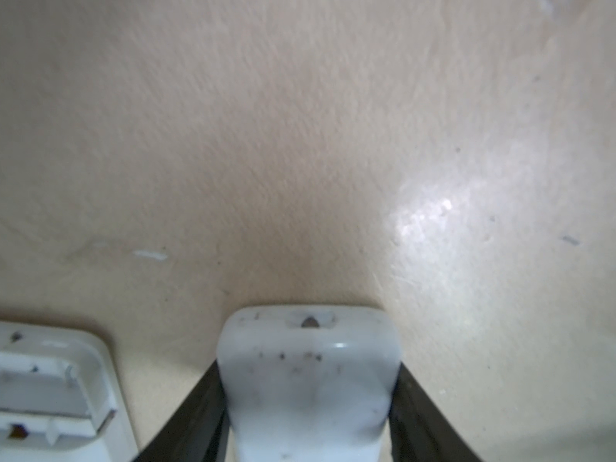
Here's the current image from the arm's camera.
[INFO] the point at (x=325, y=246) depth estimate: 2.7 inches
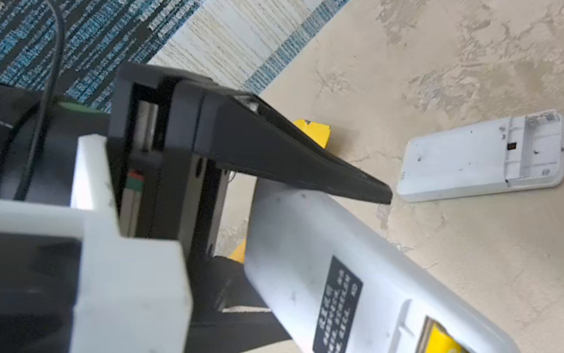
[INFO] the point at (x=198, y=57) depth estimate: 27.1 inches
